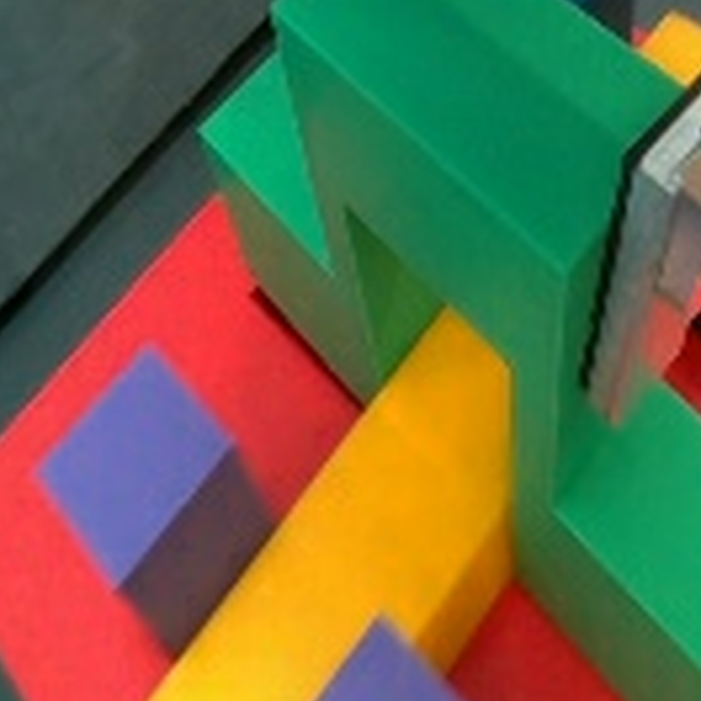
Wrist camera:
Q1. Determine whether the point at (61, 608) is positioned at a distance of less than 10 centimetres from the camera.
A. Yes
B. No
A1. B

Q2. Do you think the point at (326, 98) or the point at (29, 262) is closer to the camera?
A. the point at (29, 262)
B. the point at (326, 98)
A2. B

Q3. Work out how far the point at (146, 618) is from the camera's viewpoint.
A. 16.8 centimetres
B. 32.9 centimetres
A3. A

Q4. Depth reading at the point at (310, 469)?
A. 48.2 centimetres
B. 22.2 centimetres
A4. B

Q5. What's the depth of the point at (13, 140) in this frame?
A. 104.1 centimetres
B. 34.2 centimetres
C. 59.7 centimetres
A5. B

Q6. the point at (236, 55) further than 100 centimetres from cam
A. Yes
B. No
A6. B

